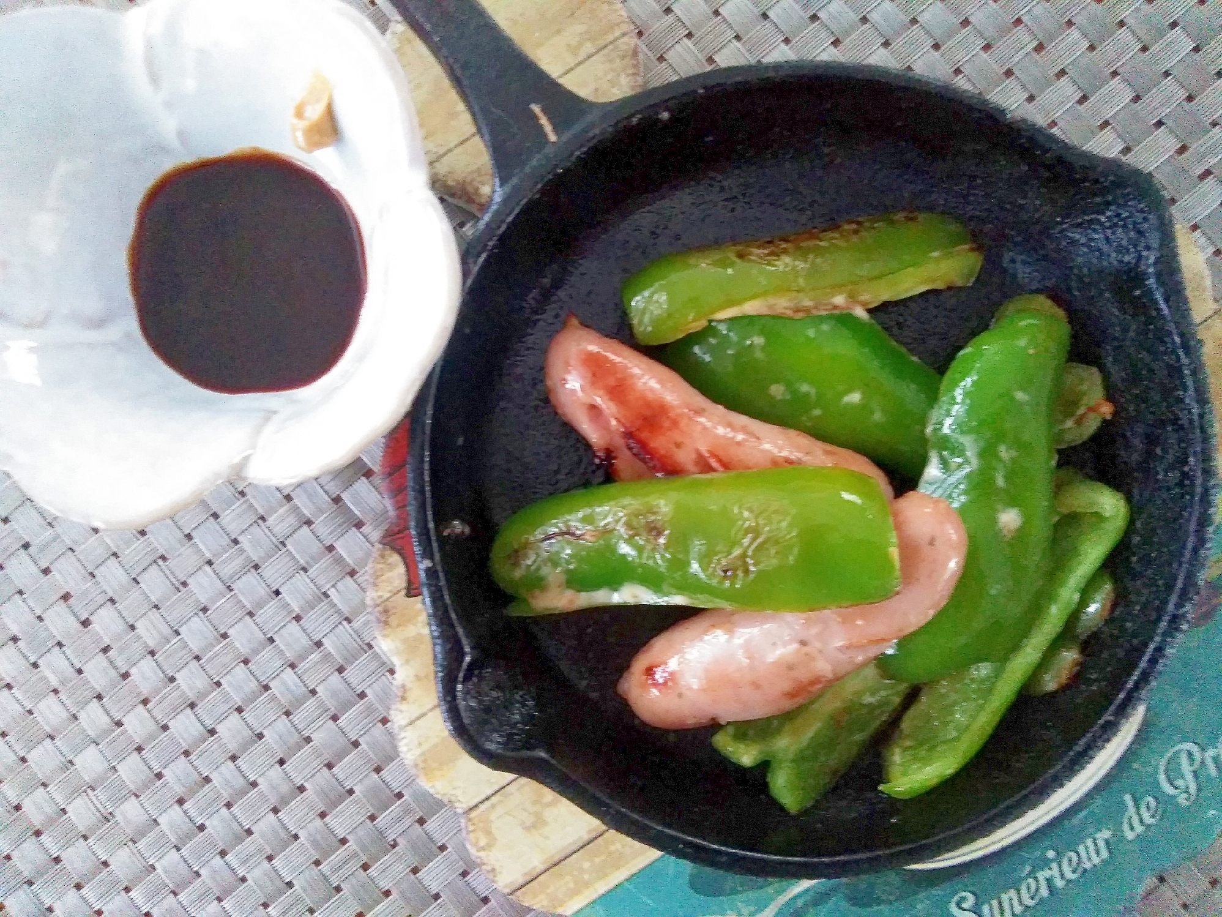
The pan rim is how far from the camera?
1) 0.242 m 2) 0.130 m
1
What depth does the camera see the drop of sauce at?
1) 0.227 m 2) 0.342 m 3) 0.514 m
1
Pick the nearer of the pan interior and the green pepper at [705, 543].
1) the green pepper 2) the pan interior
1
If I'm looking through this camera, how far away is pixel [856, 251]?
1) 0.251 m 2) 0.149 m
1
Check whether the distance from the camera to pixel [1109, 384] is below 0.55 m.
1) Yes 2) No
1
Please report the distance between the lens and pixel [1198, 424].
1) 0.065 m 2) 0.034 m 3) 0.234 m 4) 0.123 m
3
